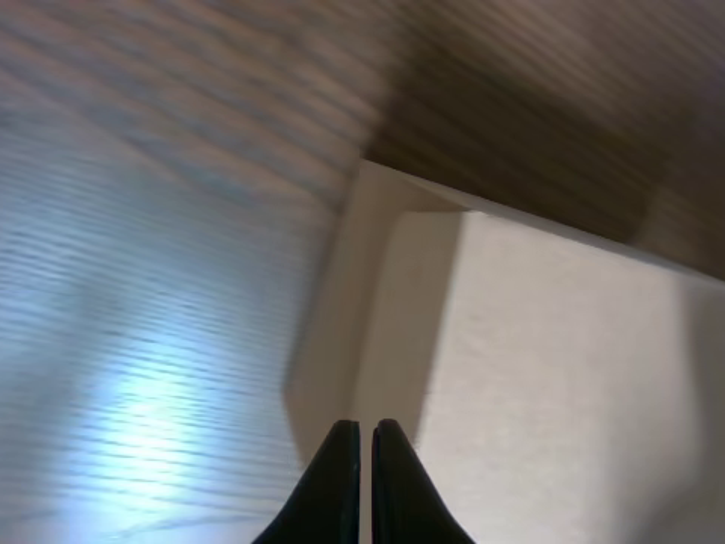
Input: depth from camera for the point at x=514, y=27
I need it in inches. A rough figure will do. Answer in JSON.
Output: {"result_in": 9}
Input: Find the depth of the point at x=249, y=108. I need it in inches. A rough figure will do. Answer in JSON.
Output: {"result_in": 8}
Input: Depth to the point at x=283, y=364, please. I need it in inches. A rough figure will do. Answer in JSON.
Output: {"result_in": 10}
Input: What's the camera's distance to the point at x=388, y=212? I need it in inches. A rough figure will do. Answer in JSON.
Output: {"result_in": 7}
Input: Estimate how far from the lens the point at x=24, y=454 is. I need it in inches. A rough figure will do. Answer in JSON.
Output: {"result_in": 9}
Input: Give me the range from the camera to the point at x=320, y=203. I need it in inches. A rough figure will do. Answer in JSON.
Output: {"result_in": 9}
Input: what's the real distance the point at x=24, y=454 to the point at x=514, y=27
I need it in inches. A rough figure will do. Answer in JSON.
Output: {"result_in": 12}
